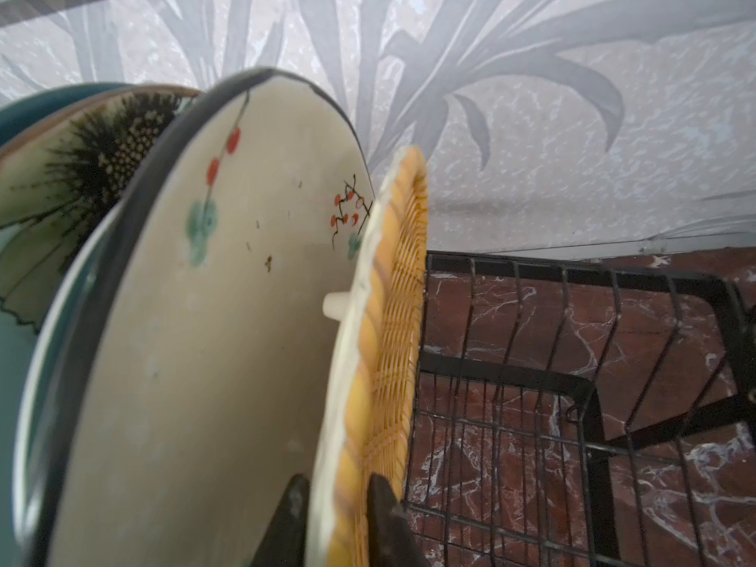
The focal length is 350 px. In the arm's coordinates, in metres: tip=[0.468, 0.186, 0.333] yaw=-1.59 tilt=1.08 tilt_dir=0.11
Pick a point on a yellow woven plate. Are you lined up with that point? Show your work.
Yellow woven plate: at (371, 373)
Going straight down, the gripper lands at: (403, 532)
Offset right in the picture ~ 0.018 m, ignoring height (the point only appears left of the landing spot because of the viewpoint)
Offset up in the picture ~ 0.018 m
Picture right, in the arm's axes = (cos(yaw), sin(yaw)) = (cos(-1.59), sin(-1.59)) = (-0.019, -1.000)
Picture up, in the arm's axes = (-sin(yaw), cos(yaw)) = (1.000, -0.019)
Move = offset right * picture right + offset up * picture up = 0.018 * (-0.019, -1.000) + 0.018 * (1.000, -0.019) = (0.018, -0.018) m
New position = tip + move = (0.468, 0.186) + (0.018, -0.018) = (0.486, 0.168) m
Distance to move = sqrt(0.018**2 + (-0.018)**2) = 0.025 m
Lined up (within 0.02 m)? 0.025 >= 0.02, so no
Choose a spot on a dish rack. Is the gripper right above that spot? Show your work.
Dish rack: at (571, 524)
Going straight down, the gripper lands at: (403, 532)
Offset right in the picture ~ 0.157 m
Offset up in the picture ~ 0.004 m
Picture right, in the arm's axes = (cos(yaw), sin(yaw)) = (cos(-1.59), sin(-1.59)) = (-0.019, -1.000)
Picture up, in the arm's axes = (-sin(yaw), cos(yaw)) = (1.000, -0.019)
Move = offset right * picture right + offset up * picture up = 0.157 * (-0.019, -1.000) + 0.004 * (1.000, -0.019) = (0.001, -0.157) m
New position = tip + move = (0.468, 0.186) + (0.001, -0.157) = (0.469, 0.029) m
Distance to move = sqrt(0.001**2 + (-0.157)**2) = 0.157 m
Lined up (within 0.02 m)? 0.157 >= 0.02, so no
